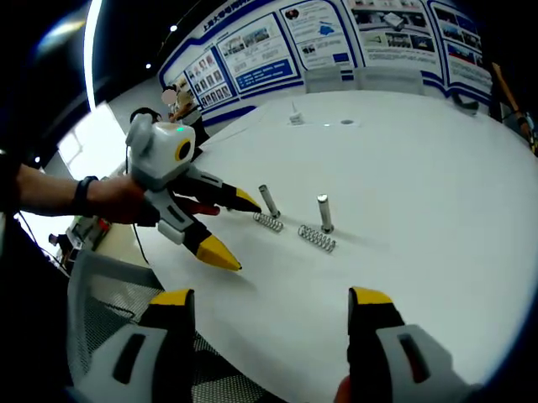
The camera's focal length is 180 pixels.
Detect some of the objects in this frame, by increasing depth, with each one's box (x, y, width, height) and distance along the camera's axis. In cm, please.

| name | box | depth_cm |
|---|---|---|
| silver metal pin | [318, 194, 16, 39] | 21.8 |
| metal spring | [298, 225, 38, 28] | 21.9 |
| silver metal pin | [259, 185, 22, 33] | 24.1 |
| metal spring | [253, 212, 31, 21] | 26.0 |
| gray mesh chair | [304, 66, 41, 27] | 152.7 |

